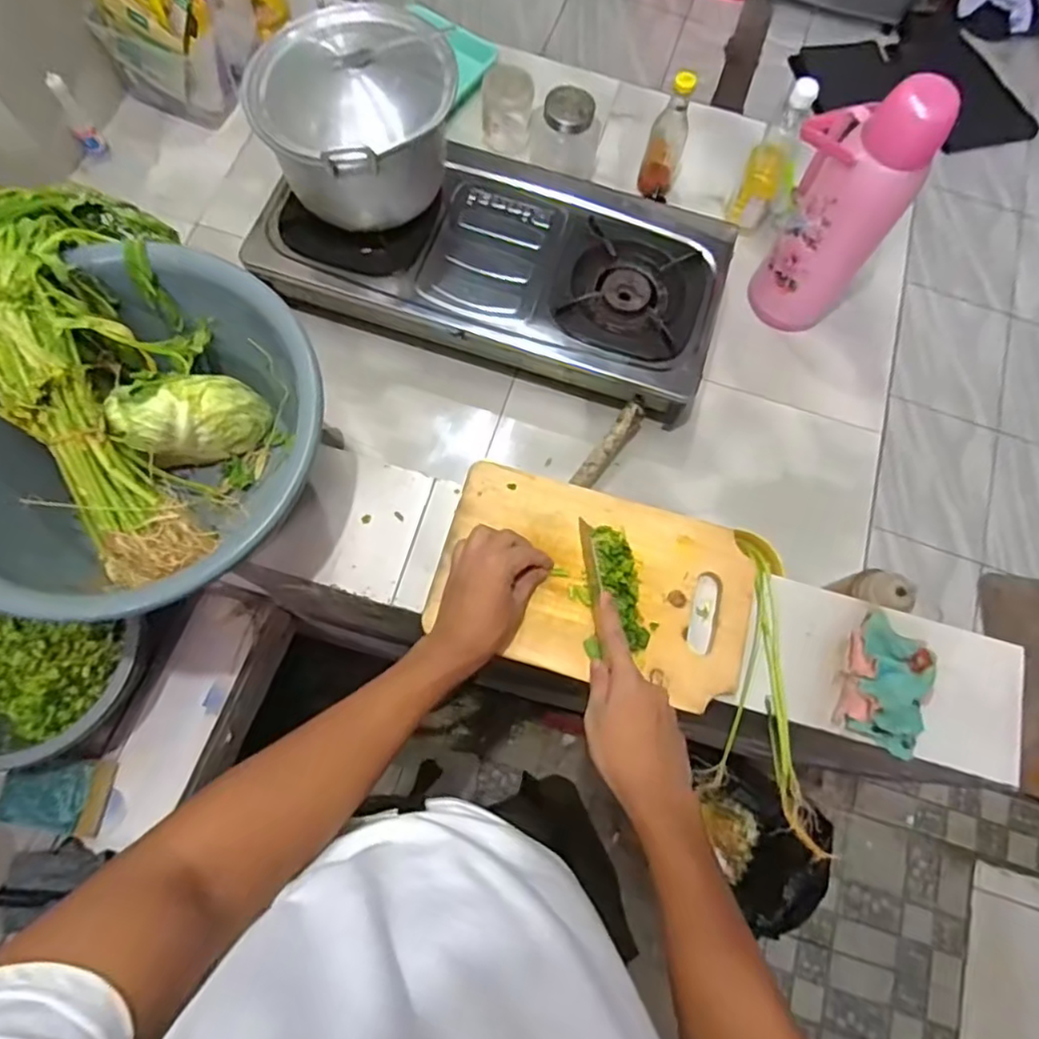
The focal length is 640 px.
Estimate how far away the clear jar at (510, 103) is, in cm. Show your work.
Edges: (512, 64), (499, 153)
Actual span ≈ 15.9 cm
Span in pixels = sqrt((512 - 499)^2 + (153 - 64)^2) = 90 px
Distance from the camera = focal length * actual span / span in pixels = 640 * 15.9 / 90 = 113.1 cm
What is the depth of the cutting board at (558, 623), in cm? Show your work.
Edges: (445, 544), (748, 632)
Actual span ≈ 29.9 cm
Span in pixels = sqrt((748 - 445)^2 + (632 - 544)^2) = 316 px
Distance from the camera = focal length * actual span / span in pixels = 640 * 29.9 / 316 = 60.6 cm
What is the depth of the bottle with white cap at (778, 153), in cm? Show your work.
Edges: (810, 77), (746, 230)
Actual span ≈ 26.7 cm
Span in pixels = sqrt((810 - 746)^2 + (230 - 77)^2) = 166 px
Distance from the camera = focal length * actual span / span in pixels = 640 * 26.7 / 166 = 102.9 cm
